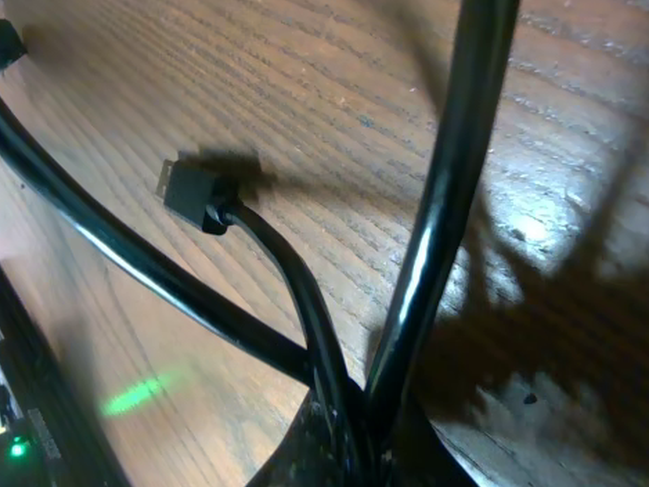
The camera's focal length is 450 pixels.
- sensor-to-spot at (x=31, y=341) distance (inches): 14
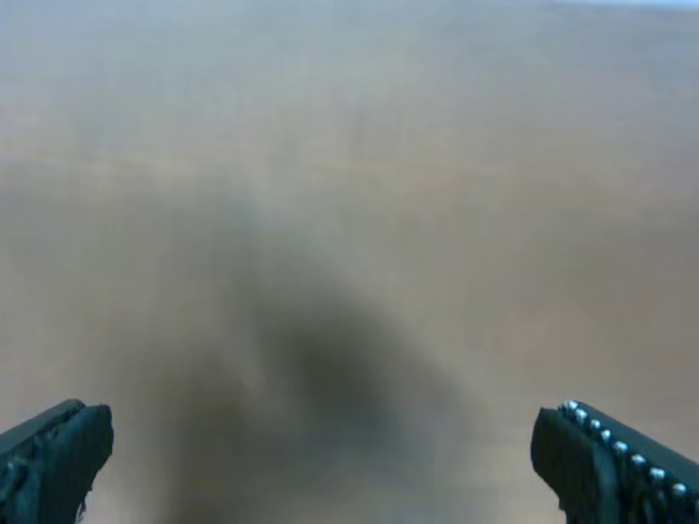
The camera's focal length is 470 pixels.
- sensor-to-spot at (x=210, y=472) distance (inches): 9
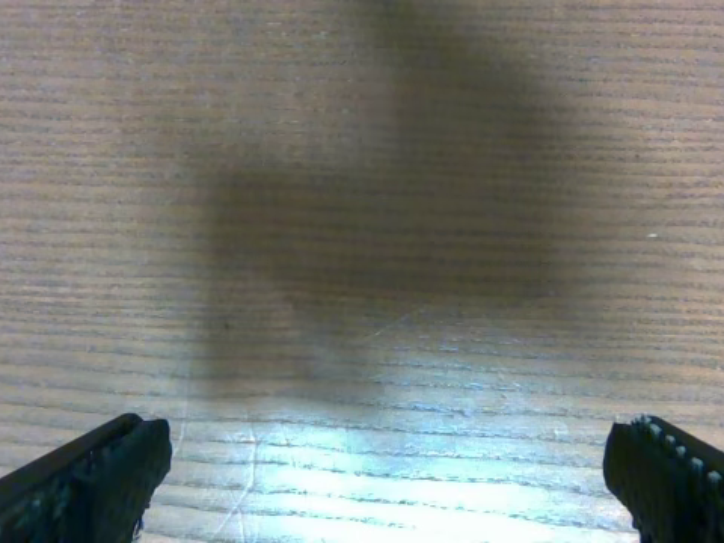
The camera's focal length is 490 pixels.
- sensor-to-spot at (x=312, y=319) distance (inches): 6
